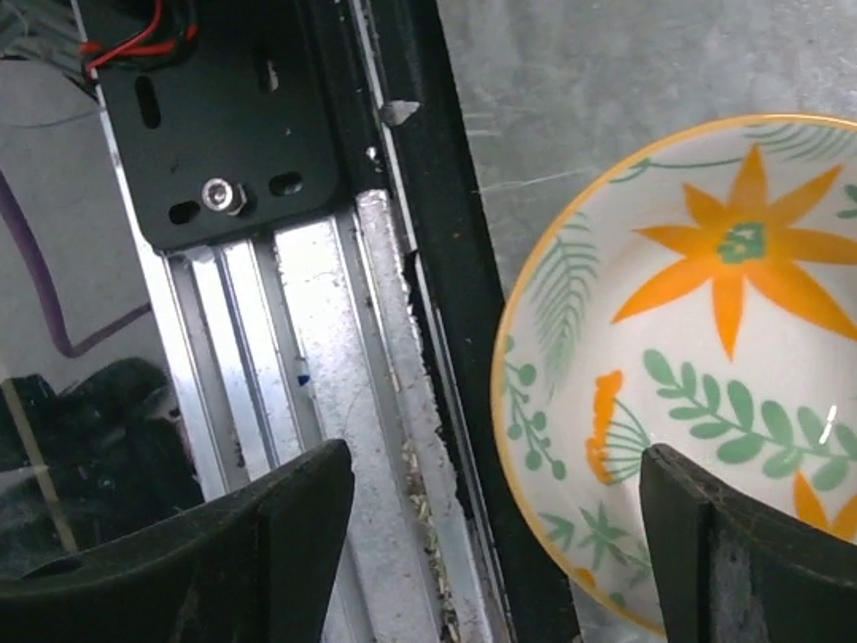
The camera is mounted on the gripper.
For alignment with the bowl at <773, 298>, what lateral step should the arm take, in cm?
7.4 centimetres right
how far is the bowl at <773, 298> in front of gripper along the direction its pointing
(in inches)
1.8 inches
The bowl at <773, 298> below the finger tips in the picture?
no
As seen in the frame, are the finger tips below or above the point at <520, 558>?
above
